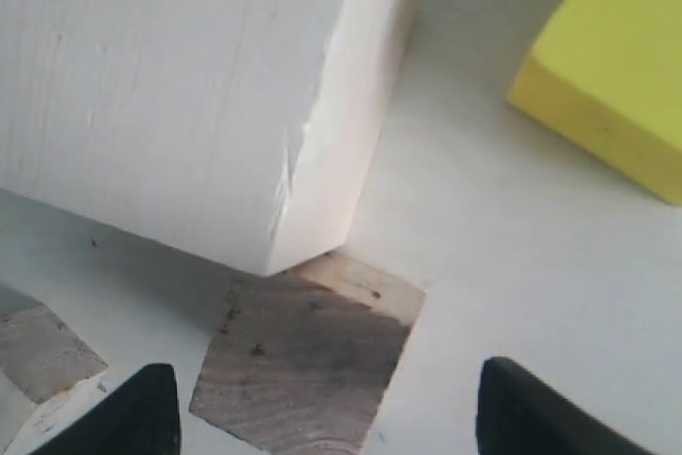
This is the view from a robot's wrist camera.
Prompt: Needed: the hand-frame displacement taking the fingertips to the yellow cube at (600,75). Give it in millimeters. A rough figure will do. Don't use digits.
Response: Fifty-six millimetres right, sixty-six millimetres up, seventeen millimetres forward.

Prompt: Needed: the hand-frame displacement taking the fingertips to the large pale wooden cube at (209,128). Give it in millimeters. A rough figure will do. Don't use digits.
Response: Twenty-four millimetres left, fifty-seven millimetres up, thirteen millimetres forward.

